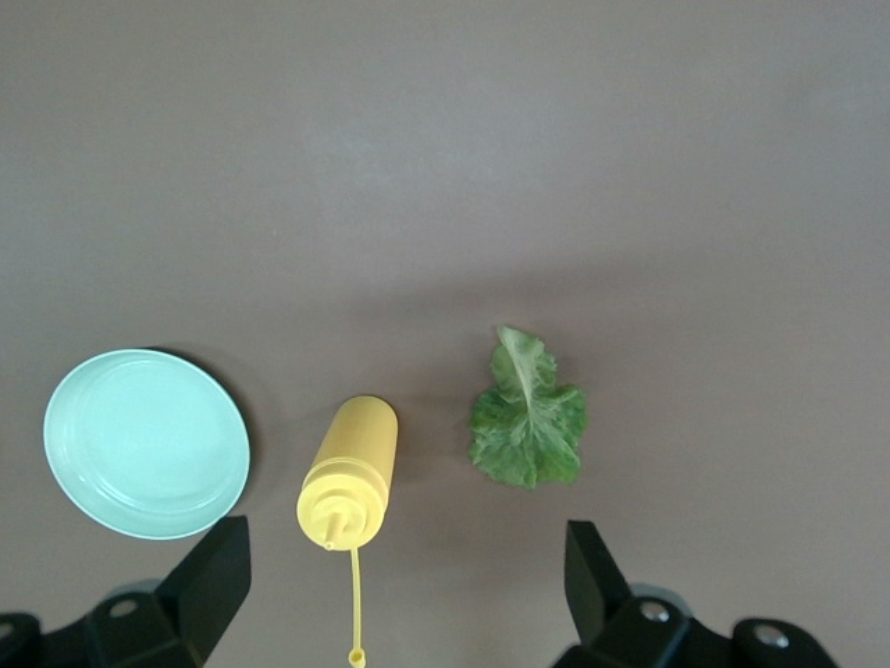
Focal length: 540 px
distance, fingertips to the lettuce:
14 in
